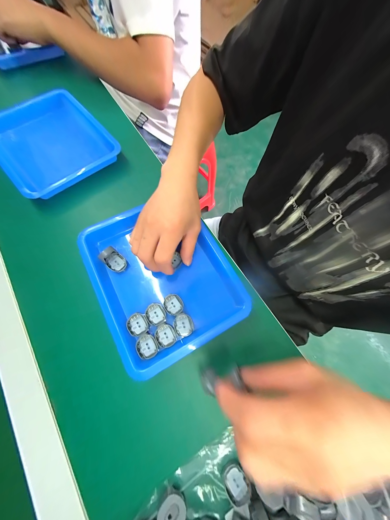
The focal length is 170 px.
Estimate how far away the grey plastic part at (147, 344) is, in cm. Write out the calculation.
Opposite edges: (147, 333), (147, 359)
Physical size ≈ 3.3 cm
Size in pixels = 359 - 333 = 26 px
Depth = focal length * physical size / size in pixels = 170 * 3.3 / 26 = 21.6 cm
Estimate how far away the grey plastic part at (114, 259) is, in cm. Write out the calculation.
Opposite edges: (103, 250), (124, 270)
Physical size ≈ 4.1 cm
Size in pixels = sqrt((124 - 103)^2 + (270 - 250)^2) = 29 px
Depth = focal length * physical size / size in pixels = 170 * 4.1 / 29 = 24.0 cm
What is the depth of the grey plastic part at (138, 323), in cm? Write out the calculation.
Opposite edges: (137, 312), (137, 336)
Physical size ≈ 3.1 cm
Size in pixels = 336 - 312 = 24 px
Depth = focal length * physical size / size in pixels = 170 * 3.1 / 24 = 22.0 cm
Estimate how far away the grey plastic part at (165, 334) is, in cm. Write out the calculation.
Opposite edges: (165, 323), (165, 348)
Physical size ≈ 3.2 cm
Size in pixels = 348 - 323 = 25 px
Depth = focal length * physical size / size in pixels = 170 * 3.2 / 25 = 21.8 cm
